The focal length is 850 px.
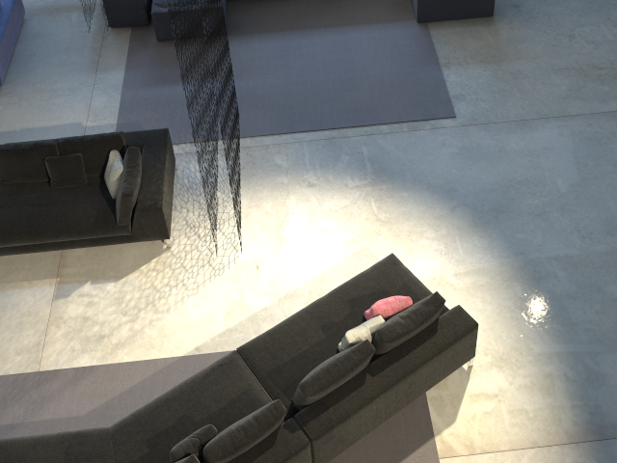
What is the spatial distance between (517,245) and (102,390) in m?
3.73

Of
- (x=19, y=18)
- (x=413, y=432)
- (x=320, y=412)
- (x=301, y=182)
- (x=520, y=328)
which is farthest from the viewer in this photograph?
(x=19, y=18)

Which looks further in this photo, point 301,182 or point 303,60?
point 303,60

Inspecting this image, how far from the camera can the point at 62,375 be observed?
23.5 feet

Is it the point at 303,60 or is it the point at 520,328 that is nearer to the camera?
the point at 520,328

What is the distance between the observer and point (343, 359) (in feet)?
20.4

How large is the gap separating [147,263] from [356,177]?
2.16m

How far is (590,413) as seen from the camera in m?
6.68

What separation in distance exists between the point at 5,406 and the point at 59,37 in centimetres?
499

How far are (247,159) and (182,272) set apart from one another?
148cm

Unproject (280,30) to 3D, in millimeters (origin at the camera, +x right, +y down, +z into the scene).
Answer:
(-351, -2430, 10088)

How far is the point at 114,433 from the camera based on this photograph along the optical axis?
6368 millimetres

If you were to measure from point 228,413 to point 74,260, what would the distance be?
2429 millimetres

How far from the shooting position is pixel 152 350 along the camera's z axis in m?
7.28

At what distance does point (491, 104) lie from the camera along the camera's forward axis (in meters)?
8.99

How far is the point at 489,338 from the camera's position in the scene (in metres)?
7.15

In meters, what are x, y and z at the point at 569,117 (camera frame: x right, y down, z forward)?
(2.75, -1.19, 8.79)

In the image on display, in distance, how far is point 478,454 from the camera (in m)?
6.53

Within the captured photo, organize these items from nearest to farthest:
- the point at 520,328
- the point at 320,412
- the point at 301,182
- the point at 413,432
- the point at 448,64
the point at 320,412 → the point at 413,432 → the point at 520,328 → the point at 301,182 → the point at 448,64

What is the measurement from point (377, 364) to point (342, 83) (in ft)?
12.9

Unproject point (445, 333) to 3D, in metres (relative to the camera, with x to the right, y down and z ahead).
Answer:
(1.03, 0.74, 6.53)

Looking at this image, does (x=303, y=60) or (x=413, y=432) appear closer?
(x=413, y=432)

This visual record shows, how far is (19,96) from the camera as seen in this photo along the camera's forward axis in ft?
31.3
